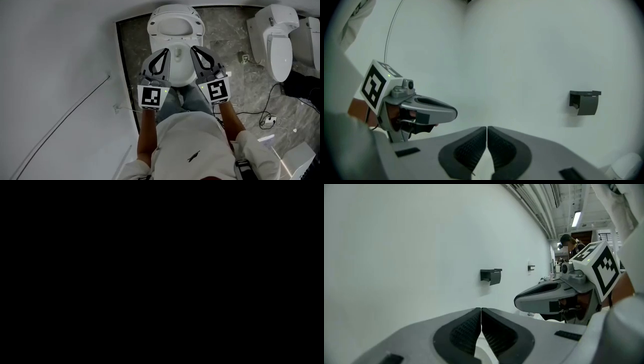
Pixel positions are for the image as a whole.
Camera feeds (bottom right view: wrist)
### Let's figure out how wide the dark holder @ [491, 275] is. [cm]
approximately 17.6 cm

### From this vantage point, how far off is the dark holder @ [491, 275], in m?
approximately 0.643 m

